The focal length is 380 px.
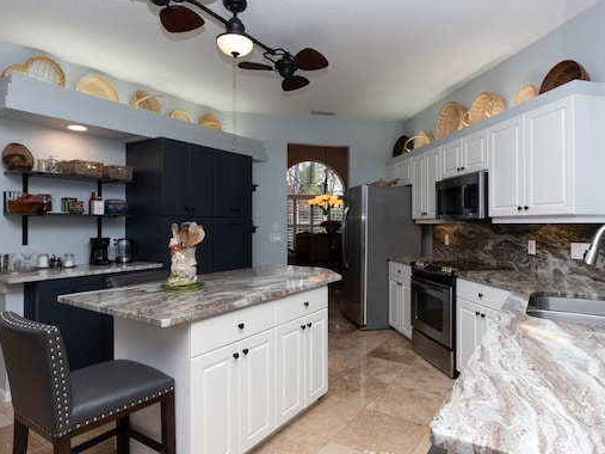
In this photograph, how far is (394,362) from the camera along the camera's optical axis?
3.58 m

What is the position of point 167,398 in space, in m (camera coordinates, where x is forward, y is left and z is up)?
(1.72, 0.61, -0.77)

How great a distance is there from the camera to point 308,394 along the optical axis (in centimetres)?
258

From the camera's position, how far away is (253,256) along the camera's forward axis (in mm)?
5275

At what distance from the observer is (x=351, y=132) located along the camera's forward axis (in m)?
5.57

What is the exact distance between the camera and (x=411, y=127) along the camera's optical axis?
5.42m

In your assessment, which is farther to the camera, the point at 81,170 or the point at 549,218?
the point at 81,170

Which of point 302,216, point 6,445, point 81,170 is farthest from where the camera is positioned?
point 302,216

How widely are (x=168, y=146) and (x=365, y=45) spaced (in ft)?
6.92

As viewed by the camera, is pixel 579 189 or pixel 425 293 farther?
pixel 425 293

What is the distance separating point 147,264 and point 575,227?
11.8ft

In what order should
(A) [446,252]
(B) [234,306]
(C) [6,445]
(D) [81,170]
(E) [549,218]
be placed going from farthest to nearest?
(A) [446,252]
(D) [81,170]
(E) [549,218]
(C) [6,445]
(B) [234,306]

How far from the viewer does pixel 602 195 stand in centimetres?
245

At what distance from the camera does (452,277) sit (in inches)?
126

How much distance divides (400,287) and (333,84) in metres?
2.37

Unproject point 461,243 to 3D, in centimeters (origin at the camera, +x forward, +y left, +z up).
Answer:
(420, -174, -18)

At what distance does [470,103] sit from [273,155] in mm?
2561

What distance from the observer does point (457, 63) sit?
356 centimetres

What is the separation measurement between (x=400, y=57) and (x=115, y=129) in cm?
271

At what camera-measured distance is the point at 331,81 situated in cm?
403

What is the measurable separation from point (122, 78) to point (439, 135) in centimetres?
351

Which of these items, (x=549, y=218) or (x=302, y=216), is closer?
(x=549, y=218)

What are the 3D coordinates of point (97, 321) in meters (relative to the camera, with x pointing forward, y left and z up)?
(3.25, 1.75, -0.81)
